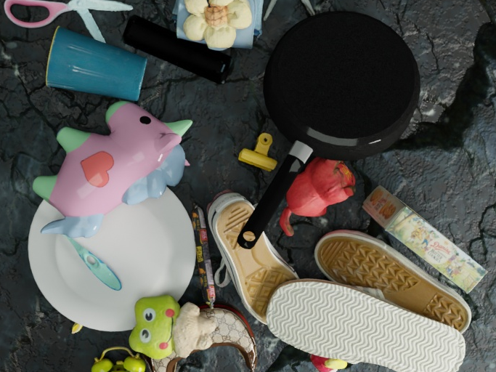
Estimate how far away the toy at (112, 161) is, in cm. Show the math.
Edges: (49, 203), (191, 120)
Actual size across the line of sight ≈ 22.0 cm
Size in pixels = √((191 − 49)² + (203 − 120)²) = 164 px
Focal length ≈ 670 px
Distance = focal length × actual size ÷ size in pixels = 670 × 22.0 ÷ 164 = 89.9 cm
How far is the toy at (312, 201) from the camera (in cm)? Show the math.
Edges: (279, 223), (352, 173)
Actual size across the line of sight ≈ 12.2 cm
Size in pixels = √((352 − 279)² + (223 − 173)²) = 88 px
Distance = focal length × actual size ÷ size in pixels = 670 × 12.2 ÷ 88 = 92.9 cm
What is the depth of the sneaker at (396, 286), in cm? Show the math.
Edges: (315, 245), (470, 308)
Actual size across the line of sight ≈ 24.1 cm
Size in pixels = √((470 − 315)² + (308 − 245)²) = 167 px
Distance = focal length × actual size ÷ size in pixels = 670 × 24.1 ÷ 167 = 96.7 cm
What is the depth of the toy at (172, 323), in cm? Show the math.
Edges: (133, 327), (216, 327)
Actual size across the line of sight ≈ 11.5 cm
Size in pixels = 216 − 133 = 83 px
Distance = focal length × actual size ÷ size in pixels = 670 × 11.5 ÷ 83 = 92.8 cm
